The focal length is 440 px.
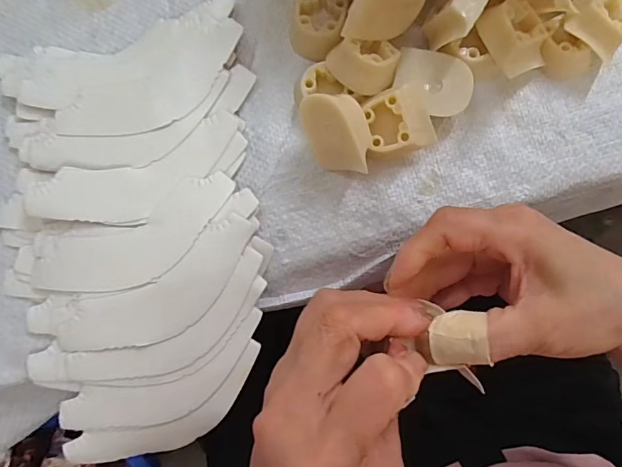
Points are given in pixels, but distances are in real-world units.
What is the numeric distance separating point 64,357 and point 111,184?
9.8 centimetres

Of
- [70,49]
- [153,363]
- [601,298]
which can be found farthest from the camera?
[70,49]

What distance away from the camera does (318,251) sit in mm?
266

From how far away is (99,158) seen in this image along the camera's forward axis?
0.275 meters

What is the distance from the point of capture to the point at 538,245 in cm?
17.4

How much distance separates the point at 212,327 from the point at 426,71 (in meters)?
0.194

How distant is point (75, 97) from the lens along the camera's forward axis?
283 millimetres

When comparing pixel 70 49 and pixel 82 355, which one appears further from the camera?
pixel 70 49

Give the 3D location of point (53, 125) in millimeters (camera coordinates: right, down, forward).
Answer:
(-144, -63, 282)

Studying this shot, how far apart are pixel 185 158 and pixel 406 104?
0.427ft

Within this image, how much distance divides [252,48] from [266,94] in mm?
32

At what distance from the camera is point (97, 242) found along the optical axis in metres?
0.267

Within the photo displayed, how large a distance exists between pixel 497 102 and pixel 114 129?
229 mm

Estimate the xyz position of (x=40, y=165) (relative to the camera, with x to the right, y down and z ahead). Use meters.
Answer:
(-0.149, -0.039, 0.279)

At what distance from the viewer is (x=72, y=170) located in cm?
27.3

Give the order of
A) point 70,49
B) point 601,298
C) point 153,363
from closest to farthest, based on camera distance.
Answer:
point 601,298 → point 153,363 → point 70,49

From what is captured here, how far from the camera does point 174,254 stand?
0.858 ft

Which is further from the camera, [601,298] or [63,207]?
[63,207]

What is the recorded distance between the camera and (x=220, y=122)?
0.893 ft

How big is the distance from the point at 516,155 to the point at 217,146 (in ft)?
0.595

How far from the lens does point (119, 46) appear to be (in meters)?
0.292

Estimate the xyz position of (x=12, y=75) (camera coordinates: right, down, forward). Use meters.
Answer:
(-0.172, -0.094, 0.293)
